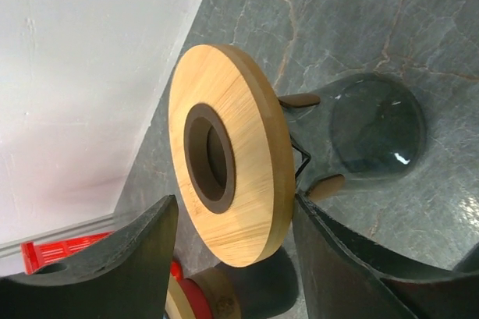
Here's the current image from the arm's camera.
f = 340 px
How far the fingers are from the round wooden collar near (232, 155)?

0.024 m

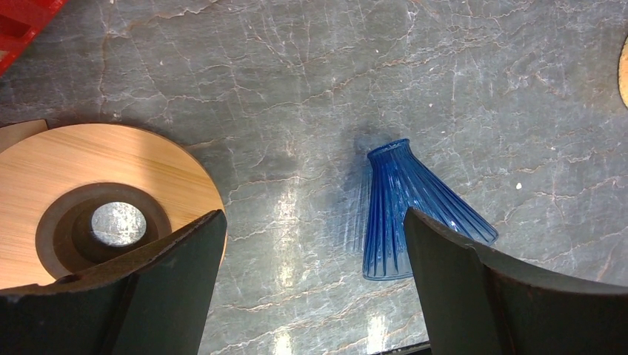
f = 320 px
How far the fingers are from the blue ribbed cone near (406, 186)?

0.089 m

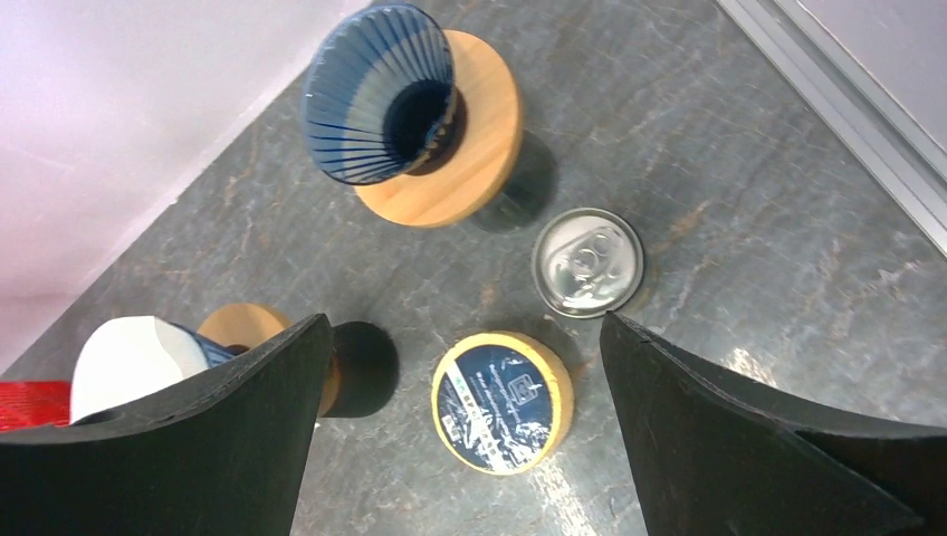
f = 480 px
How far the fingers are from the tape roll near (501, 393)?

0.228 m

